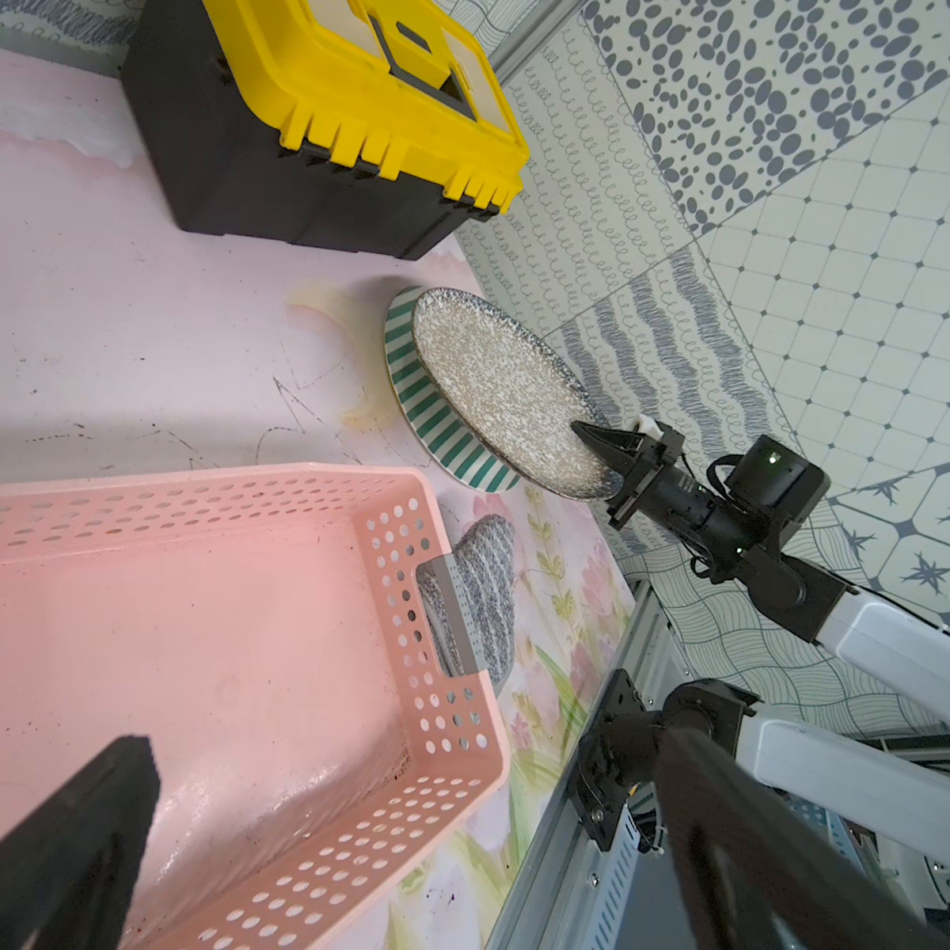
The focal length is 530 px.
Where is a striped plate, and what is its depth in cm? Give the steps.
Pixel: (461, 453)
Opposite edges: (391, 305), (485, 491)
Size in pixels = √((485 - 391)² + (491 - 305)²) = 208 px
True size ≈ 20.3 cm
Distance from the camera = focal length × true size / size in pixels = 530 × 20.3 / 208 = 51.7 cm
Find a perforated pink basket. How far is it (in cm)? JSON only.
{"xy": [192, 608], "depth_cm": 32.6}
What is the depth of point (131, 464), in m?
0.334
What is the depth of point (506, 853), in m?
0.436
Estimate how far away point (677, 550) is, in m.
0.797
